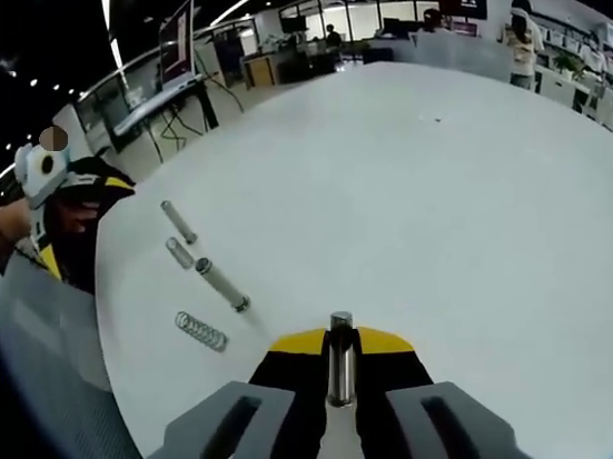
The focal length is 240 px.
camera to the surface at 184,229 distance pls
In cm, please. About 24.0 cm
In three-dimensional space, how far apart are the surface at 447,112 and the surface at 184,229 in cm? About 46.6 cm
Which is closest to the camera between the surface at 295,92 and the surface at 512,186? The surface at 512,186
